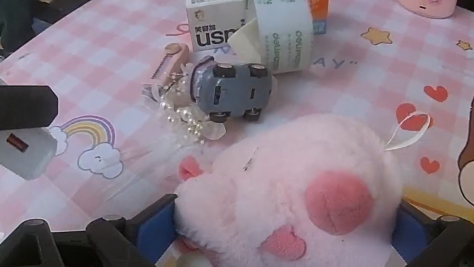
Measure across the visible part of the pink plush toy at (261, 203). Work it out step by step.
Actual size ~ 7.3 cm
Endpoints: (177, 199), (397, 211)
Apparent size = sqrt((397 - 177)**2 + (211 - 199)**2) = 220 px
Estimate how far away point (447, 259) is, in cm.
7.0
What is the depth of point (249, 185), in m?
0.112
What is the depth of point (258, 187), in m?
0.110
